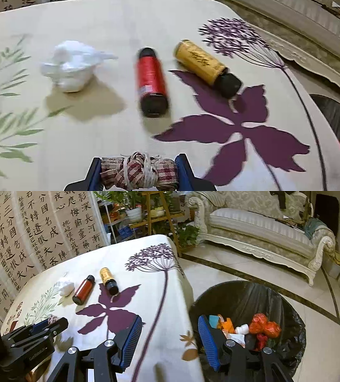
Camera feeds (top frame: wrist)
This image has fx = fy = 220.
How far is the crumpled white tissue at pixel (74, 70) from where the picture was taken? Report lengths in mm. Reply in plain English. From where the picture was taken, the crumpled white tissue at pixel (74, 70) is about 161mm away.
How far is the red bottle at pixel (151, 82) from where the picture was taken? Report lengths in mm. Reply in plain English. From where the picture was taken, the red bottle at pixel (151, 82) is about 168mm away.
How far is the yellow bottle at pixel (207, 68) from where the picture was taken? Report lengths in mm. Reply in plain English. From where the picture was taken, the yellow bottle at pixel (207, 68) is about 190mm away.
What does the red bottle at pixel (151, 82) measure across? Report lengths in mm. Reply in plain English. A grasp on the red bottle at pixel (151, 82) requires a jaw opening of about 22mm.
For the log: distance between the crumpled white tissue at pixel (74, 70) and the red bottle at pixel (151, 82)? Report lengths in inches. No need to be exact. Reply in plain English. From the crumpled white tissue at pixel (74, 70) to the red bottle at pixel (151, 82) it is 2in.
